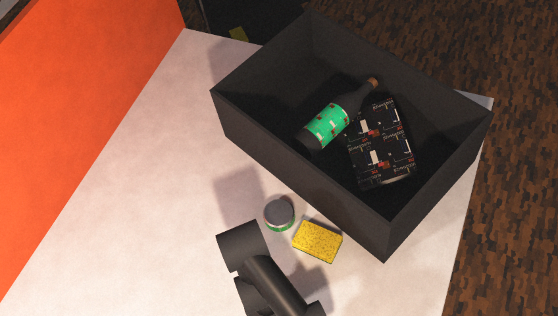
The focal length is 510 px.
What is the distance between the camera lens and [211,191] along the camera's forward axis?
1.438 m

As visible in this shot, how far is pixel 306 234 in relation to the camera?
1.303 m

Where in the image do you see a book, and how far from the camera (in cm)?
(379, 146), 134.8 cm

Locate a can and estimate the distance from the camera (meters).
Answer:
(279, 215), 1.336 meters

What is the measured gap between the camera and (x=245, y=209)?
1395 mm

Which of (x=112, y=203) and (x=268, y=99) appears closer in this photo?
(x=112, y=203)

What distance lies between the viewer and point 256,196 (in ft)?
4.637

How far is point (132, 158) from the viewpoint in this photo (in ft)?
5.010

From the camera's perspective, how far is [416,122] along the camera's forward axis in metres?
1.462

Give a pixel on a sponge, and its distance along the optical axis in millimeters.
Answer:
(317,241), 1290 millimeters

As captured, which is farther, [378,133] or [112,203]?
[112,203]

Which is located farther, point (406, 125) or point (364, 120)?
point (406, 125)

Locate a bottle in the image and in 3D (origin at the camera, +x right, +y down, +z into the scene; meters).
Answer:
(330, 121), at (0.135, -0.096, 1.322)

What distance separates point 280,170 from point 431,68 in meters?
1.298

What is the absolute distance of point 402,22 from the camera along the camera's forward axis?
252.8cm

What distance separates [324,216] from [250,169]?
261 mm

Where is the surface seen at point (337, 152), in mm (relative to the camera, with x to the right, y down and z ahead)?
(170, -16, 1457)

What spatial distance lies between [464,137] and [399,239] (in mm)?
338

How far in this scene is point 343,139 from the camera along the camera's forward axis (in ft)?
4.848

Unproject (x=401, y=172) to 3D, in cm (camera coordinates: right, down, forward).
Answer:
(31.5, 3.8, 129.9)

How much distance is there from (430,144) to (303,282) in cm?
53.5
